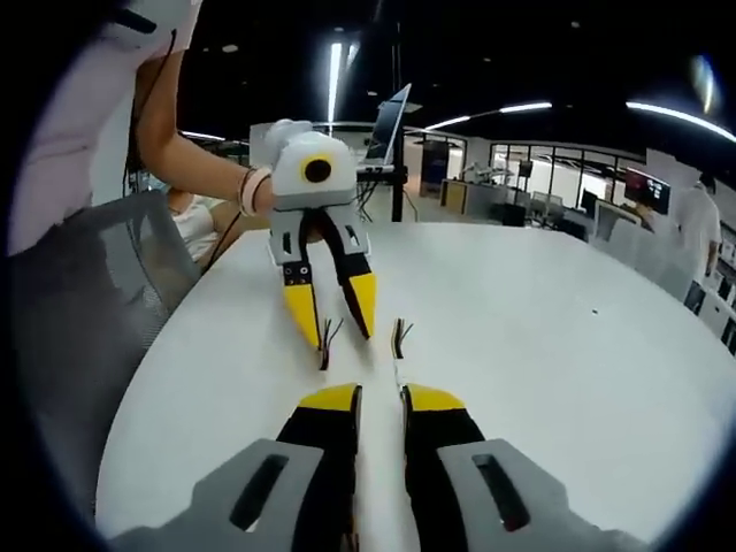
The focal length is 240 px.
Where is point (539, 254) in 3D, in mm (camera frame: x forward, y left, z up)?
(497, -401, 64)

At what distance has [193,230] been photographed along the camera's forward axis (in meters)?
0.70

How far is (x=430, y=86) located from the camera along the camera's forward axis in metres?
3.56

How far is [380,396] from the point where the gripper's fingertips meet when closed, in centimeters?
5.0

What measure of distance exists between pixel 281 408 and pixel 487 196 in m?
4.87

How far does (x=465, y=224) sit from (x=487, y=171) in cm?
467.7

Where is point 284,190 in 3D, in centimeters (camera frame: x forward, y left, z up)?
(18.7, 7.7, 7.7)

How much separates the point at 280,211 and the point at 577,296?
457 millimetres

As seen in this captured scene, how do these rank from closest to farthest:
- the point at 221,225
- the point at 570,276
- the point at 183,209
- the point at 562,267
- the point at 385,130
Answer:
the point at 570,276 < the point at 562,267 < the point at 385,130 < the point at 183,209 < the point at 221,225

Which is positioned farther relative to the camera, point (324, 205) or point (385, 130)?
point (385, 130)

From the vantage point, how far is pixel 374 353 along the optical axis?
209mm

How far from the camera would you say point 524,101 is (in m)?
2.95

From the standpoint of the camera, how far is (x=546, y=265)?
434mm

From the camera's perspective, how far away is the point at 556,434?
118 millimetres

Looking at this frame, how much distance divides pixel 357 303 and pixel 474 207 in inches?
184.41

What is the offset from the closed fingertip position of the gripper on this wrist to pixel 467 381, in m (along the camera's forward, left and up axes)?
(0.051, -0.064, -0.027)

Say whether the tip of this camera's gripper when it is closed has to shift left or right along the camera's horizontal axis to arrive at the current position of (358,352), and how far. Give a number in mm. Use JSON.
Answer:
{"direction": "left", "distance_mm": 27}

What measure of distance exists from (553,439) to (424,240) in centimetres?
45.7

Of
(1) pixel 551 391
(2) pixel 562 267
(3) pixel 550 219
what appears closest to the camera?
(1) pixel 551 391

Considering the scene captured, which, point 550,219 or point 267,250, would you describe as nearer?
point 267,250

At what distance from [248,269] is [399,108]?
0.54 metres

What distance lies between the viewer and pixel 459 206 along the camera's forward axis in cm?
438.7

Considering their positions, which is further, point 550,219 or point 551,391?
point 550,219

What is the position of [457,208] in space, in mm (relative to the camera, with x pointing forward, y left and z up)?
(4441, -1589, 1414)

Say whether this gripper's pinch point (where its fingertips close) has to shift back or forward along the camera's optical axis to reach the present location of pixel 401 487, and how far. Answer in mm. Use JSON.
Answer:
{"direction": "back", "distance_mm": 25}

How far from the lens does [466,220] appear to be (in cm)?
398.1

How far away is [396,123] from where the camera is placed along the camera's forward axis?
0.53 meters
